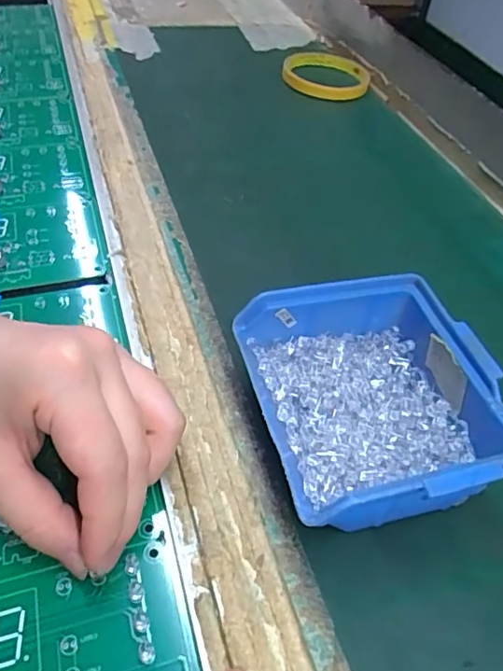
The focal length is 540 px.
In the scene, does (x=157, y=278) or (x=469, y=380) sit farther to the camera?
(x=157, y=278)

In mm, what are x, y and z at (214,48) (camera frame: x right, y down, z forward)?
(-41, -316, 578)

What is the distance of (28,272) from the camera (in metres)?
0.32

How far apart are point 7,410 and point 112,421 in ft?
0.12

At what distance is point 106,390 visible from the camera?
0.656 feet

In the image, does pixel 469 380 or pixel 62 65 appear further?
pixel 62 65

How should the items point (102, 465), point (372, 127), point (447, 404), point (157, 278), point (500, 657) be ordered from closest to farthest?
point (102, 465)
point (500, 657)
point (447, 404)
point (157, 278)
point (372, 127)

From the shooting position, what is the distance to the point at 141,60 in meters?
0.54

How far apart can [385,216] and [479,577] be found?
256 millimetres

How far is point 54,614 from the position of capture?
208 millimetres

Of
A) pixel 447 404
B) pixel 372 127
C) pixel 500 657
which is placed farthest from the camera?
pixel 372 127

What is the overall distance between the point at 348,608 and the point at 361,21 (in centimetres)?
54.4

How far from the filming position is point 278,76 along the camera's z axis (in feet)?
1.77

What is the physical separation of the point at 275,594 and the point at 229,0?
74.6 cm

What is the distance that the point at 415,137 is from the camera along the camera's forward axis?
477 millimetres

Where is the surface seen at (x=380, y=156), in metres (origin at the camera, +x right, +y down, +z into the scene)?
(0.107, -0.149, 0.446)

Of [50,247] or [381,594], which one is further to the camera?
[50,247]

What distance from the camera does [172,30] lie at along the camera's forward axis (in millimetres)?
598

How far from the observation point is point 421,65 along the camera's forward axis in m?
0.48

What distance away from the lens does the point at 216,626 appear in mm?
206

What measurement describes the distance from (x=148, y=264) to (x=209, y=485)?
145mm

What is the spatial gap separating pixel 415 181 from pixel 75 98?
0.30 metres

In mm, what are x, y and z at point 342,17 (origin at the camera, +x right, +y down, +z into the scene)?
(101, -354, 585)
